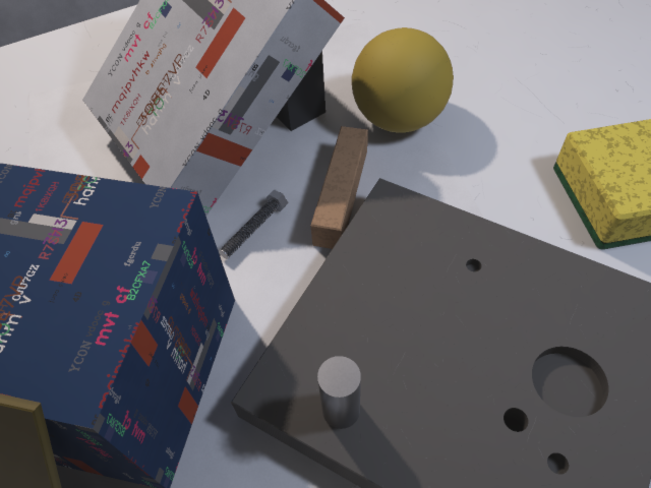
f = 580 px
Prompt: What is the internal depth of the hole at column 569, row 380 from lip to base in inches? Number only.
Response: 0.3

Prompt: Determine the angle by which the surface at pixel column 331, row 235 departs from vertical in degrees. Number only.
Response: 0

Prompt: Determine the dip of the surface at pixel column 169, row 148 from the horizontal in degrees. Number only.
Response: 39

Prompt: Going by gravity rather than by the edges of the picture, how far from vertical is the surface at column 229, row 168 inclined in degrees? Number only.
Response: 0

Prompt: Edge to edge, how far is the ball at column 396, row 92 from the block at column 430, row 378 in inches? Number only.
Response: 1.7

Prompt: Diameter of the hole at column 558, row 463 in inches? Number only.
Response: 0.4

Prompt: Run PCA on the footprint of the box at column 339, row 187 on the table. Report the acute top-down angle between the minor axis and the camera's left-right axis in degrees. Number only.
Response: 17

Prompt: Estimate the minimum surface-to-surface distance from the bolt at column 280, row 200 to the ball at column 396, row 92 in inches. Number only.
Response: 3.1

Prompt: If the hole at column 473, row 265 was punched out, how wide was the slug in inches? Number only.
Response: 0.3

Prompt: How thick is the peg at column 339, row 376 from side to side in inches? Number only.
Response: 0.7

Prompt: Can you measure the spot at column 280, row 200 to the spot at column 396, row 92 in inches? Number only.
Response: 3.8

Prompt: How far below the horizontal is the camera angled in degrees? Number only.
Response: 55

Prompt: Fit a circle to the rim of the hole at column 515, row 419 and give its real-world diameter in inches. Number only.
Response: 0.4

